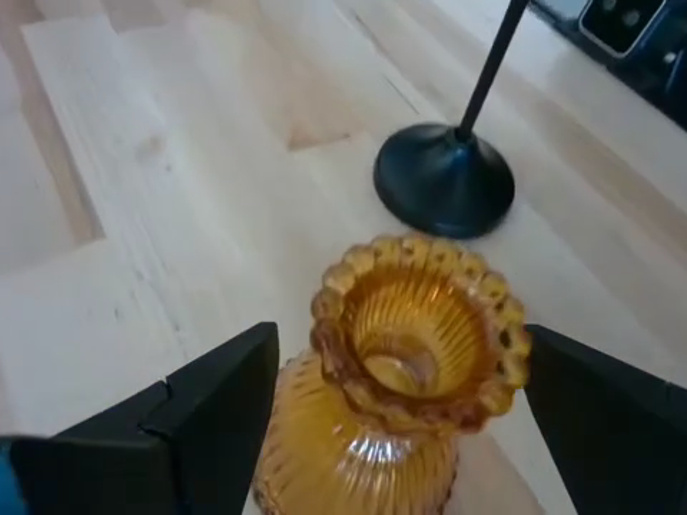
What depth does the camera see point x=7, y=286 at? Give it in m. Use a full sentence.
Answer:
The z-distance from the camera to point x=7, y=286 is 0.168m.
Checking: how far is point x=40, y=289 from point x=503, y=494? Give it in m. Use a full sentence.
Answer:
The direct distance between point x=40, y=289 and point x=503, y=494 works out to 0.175m.
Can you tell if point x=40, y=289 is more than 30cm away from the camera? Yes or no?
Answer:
no
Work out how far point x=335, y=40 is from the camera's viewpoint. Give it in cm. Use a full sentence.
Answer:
Looking through the camera, point x=335, y=40 is about 28.2cm away.
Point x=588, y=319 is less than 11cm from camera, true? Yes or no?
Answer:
no
